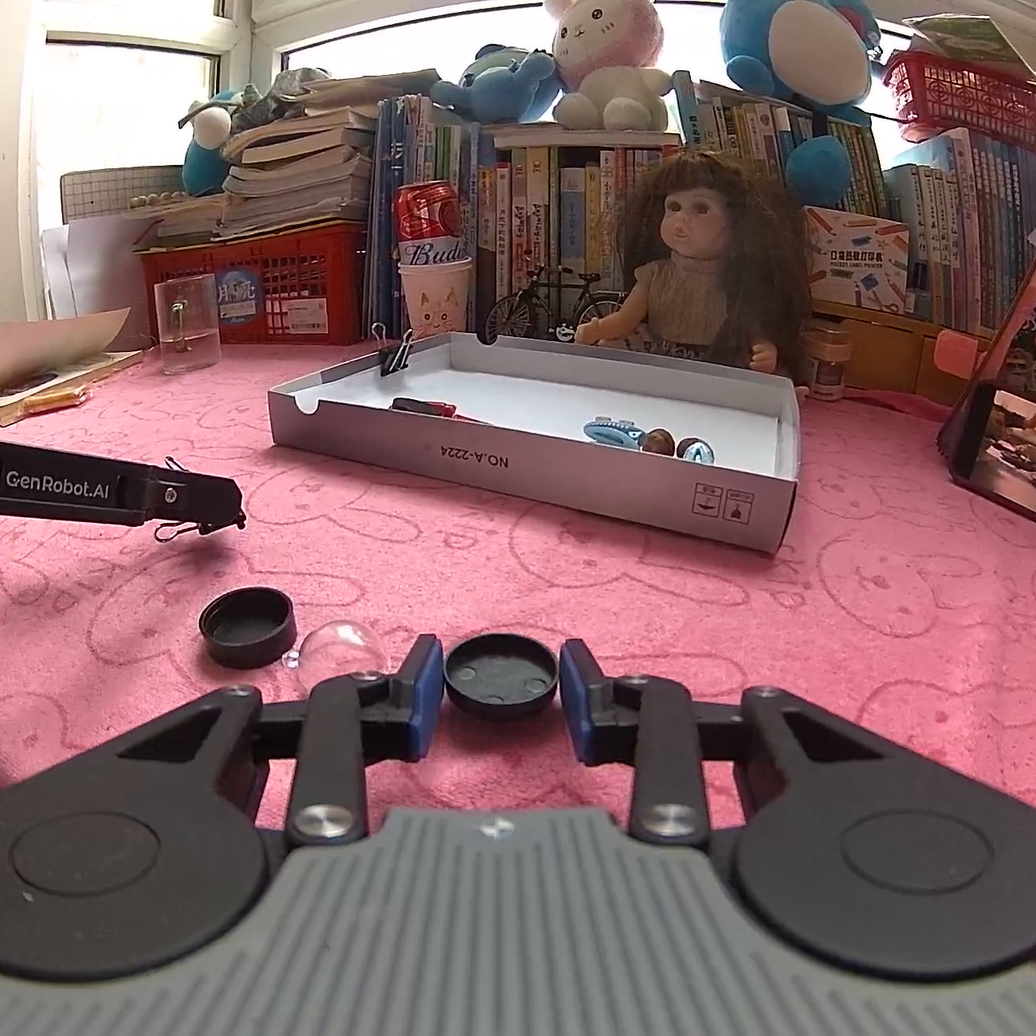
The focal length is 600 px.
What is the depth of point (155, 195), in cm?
66.0
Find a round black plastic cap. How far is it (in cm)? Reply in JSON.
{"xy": [248, 625], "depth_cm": 19.5}
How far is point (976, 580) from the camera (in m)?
0.223
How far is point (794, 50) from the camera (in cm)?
44.4
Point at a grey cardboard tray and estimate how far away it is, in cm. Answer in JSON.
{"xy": [508, 471], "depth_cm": 29.0}
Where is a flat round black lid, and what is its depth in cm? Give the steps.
Pixel: (502, 676)
Edges: (501, 633), (501, 721)
Size in the image = 721 - 633 = 88 px
Actual size ~ 2.5 cm
Depth = focal length * actual size / size in the image = 600 * 2.5 / 88 = 17.0 cm
